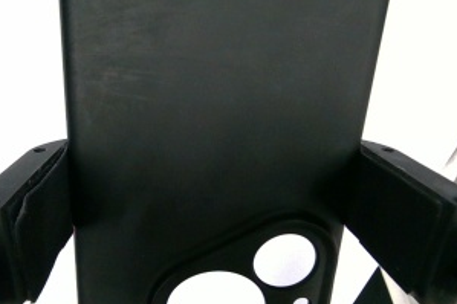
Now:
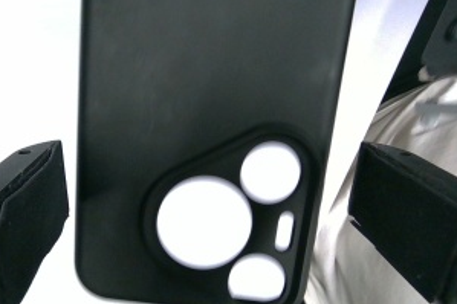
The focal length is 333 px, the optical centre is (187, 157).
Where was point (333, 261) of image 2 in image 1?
hidden
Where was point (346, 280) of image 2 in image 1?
hidden
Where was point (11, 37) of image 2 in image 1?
out of view
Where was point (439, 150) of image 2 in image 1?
out of view
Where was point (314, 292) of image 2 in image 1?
hidden
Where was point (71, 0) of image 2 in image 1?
out of view
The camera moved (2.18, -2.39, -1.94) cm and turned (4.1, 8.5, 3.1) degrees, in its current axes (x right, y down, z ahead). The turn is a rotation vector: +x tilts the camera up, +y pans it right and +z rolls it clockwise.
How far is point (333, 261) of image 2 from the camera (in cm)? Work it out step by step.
Match in image 1: hidden, so can't triangulate
Depth by eye ≈ 30.6 cm
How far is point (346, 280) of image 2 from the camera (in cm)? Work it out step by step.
Match in image 1: hidden, so can't triangulate
Depth by eye ≈ 30.2 cm
